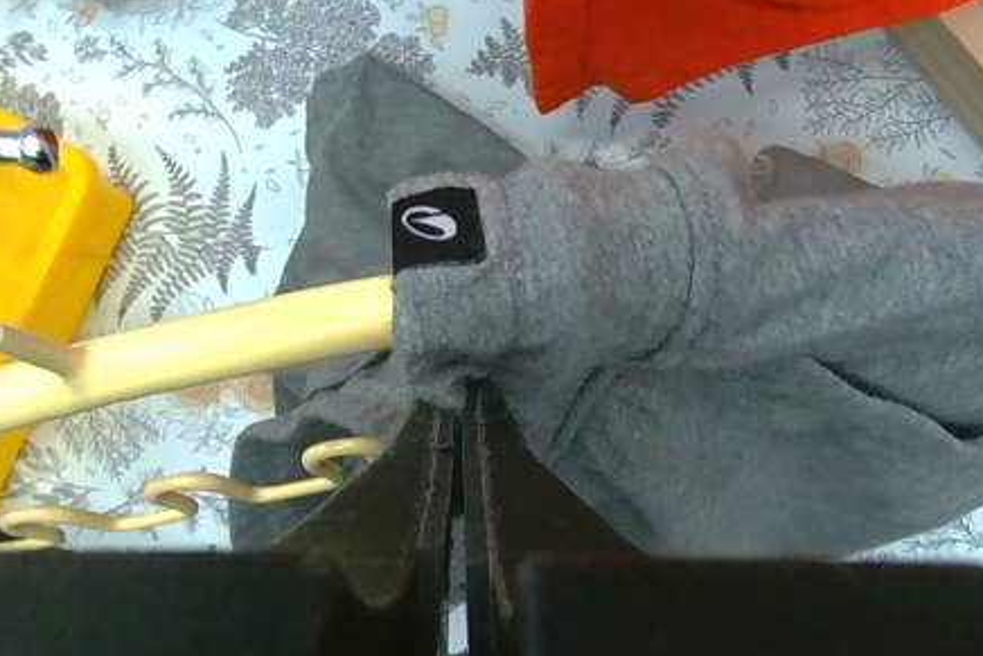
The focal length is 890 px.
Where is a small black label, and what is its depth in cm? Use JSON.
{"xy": [436, 222], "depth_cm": 13.8}
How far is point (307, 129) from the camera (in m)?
0.465
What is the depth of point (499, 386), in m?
0.143
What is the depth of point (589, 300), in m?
0.133
